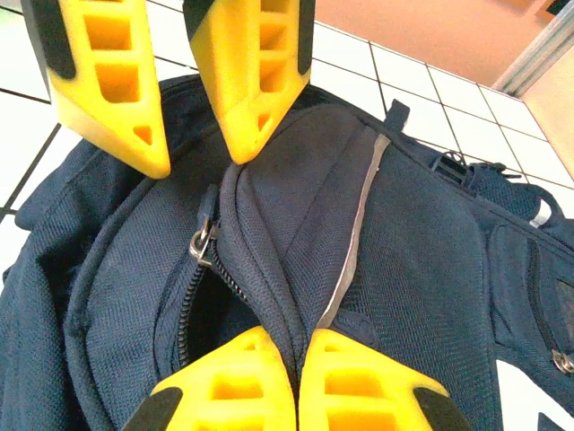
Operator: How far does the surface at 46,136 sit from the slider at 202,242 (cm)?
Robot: ~21.2 cm
